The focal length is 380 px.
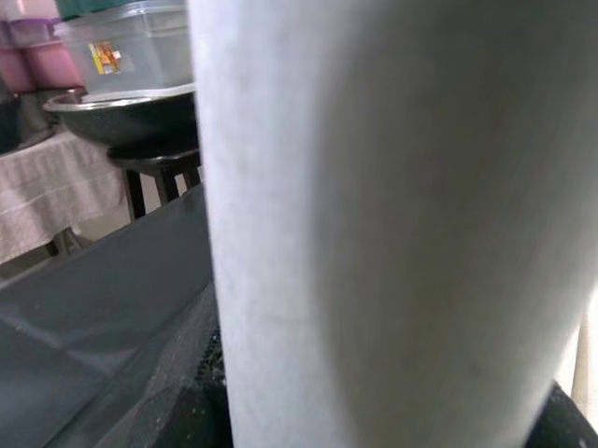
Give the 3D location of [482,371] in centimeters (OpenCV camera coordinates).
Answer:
(2.9, 2.4, 6.0)

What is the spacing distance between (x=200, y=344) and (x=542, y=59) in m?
0.067

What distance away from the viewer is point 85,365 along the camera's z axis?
213 mm

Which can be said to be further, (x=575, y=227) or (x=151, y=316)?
(x=151, y=316)

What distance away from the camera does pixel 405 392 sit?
60 millimetres

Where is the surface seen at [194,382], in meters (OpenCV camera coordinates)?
(-0.018, 0.028, 0.066)

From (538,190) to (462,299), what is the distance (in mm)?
18

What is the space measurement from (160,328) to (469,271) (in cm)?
22.0

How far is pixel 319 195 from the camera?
1.99 inches

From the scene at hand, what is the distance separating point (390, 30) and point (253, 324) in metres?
0.046

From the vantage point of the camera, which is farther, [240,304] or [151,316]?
[151,316]

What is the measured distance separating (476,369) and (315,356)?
2.5 centimetres

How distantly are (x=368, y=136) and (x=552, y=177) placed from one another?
2.5 cm

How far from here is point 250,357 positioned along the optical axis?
2.51 inches

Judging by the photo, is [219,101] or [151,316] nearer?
[219,101]

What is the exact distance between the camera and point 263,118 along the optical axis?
0.162 ft

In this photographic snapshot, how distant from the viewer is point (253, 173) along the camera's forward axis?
0.053m

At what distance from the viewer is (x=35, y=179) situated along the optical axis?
2.729 feet

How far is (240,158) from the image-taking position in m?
0.054

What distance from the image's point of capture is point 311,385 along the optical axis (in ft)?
0.202

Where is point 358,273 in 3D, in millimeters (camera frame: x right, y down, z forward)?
(8, 8, 53)
